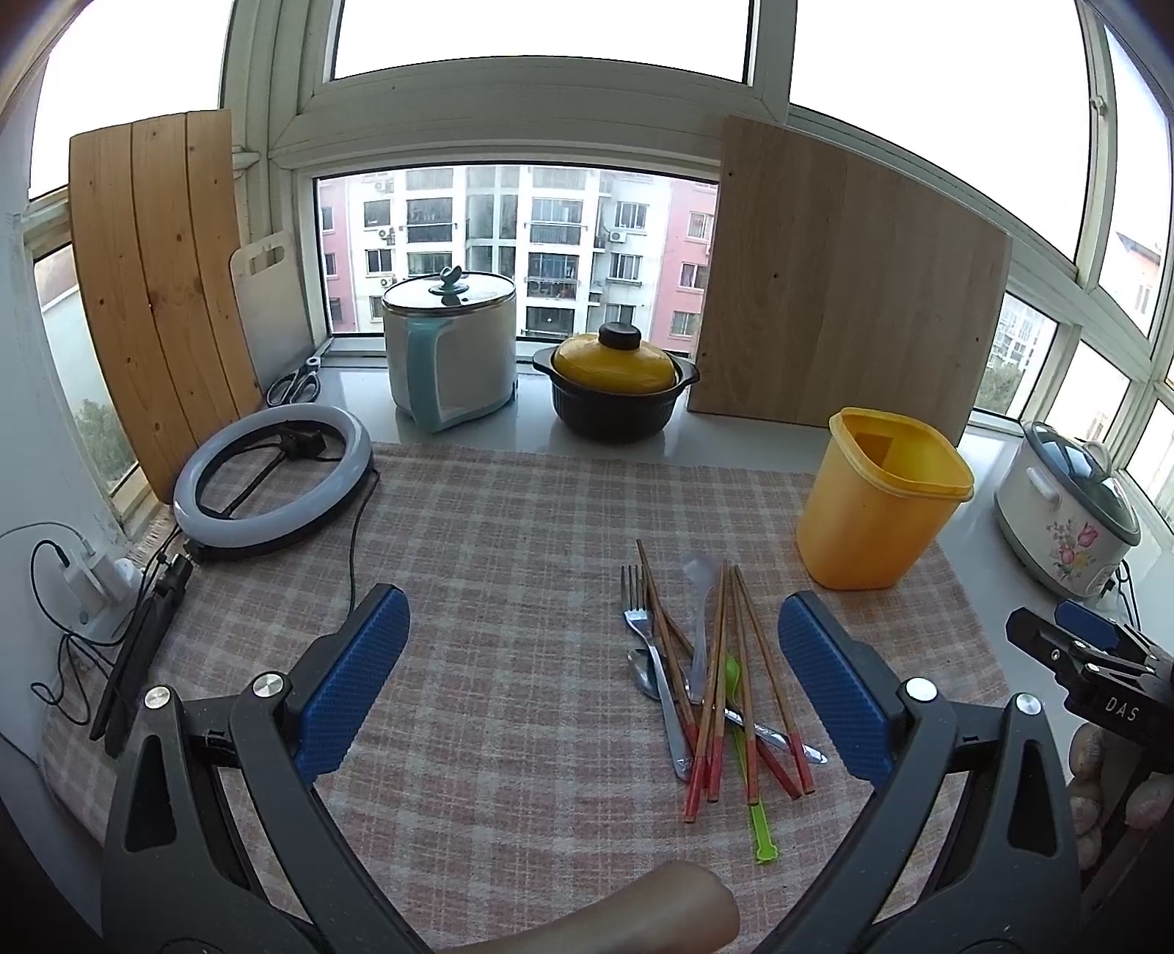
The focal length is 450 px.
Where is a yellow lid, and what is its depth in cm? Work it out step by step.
Position in the image: (613, 362)
Opposite edges: (552, 358), (670, 358)
Size in pixels = 670 − 552 = 118 px
True size ≈ 14.0 cm
Distance from the camera = focal length × true size / size in pixels = 450 × 14.0 / 118 = 53.4 cm
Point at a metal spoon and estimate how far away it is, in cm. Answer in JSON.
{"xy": [642, 664], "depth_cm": 30.6}
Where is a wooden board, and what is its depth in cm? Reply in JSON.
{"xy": [853, 286], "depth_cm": 51.1}
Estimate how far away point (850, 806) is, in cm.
20.7
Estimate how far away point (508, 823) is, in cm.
20.7
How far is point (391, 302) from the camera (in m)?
0.460
